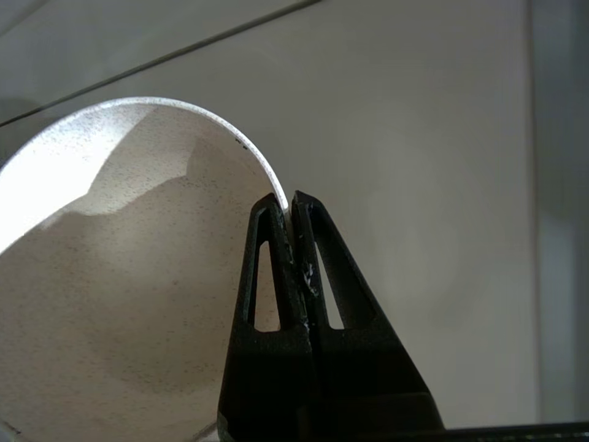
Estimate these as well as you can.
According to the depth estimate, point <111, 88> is 27 centimetres from the camera.
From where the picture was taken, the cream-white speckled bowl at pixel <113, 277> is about 17 centimetres away.
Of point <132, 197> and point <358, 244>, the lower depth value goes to point <132, 197>.
